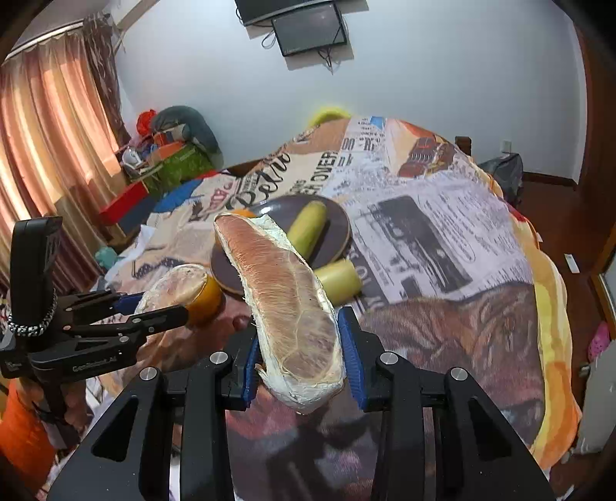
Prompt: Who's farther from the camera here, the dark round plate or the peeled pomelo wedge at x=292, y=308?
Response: Depth comparison of the dark round plate and the peeled pomelo wedge at x=292, y=308: the farther is the dark round plate.

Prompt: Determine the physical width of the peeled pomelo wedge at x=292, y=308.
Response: The physical width of the peeled pomelo wedge at x=292, y=308 comes out to 0.03 metres.

